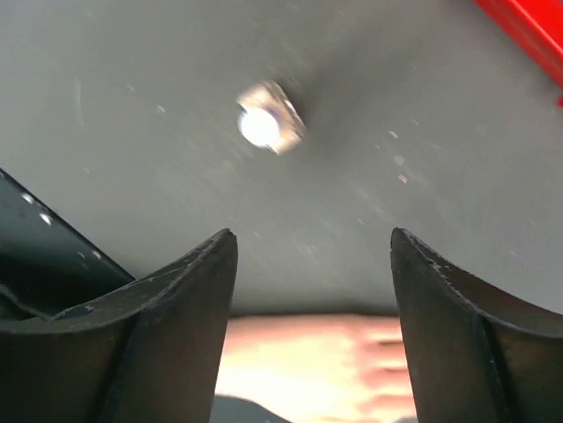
Q: how wide the white cap is?
A: 1.8 centimeters
Q: Quick one: depth of the white cap?
A: 8.6 centimeters
B: 17.5 centimeters
C: 35.5 centimeters
D: 71.8 centimeters
A: B: 17.5 centimeters
